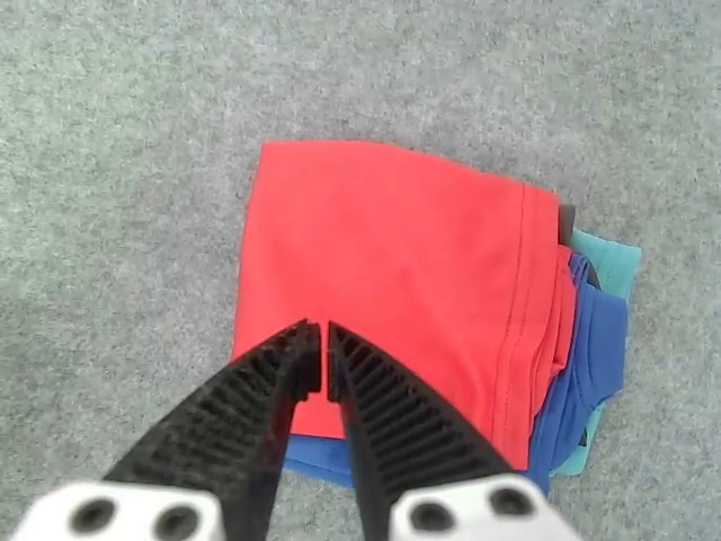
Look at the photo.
Q1. How long would a straight line from the blue shirt located at (586, 360) to the red shirt located at (394, 271) be?
A1. roughly 106 mm

Q2. What depth does the camera see the blue shirt located at (586, 360) at?
A2. roughly 259 mm

Q3. distance camera point (233, 131)
A3. roughly 300 mm

Q4. Distance, point (259, 308) to point (559, 384)?
A4. roughly 156 mm

Q5. More than 200 mm between the camera and point (708, 340)? Return a boolean.
A5. true

Q6. Is the distance from the camera to point (149, 114) smaller than the distance from the camera to point (259, 308)? Return a boolean.
A6. false

Q7. Less than 600 mm from the camera: is that where the red shirt located at (394, 271) is? Return a boolean.
A7. true

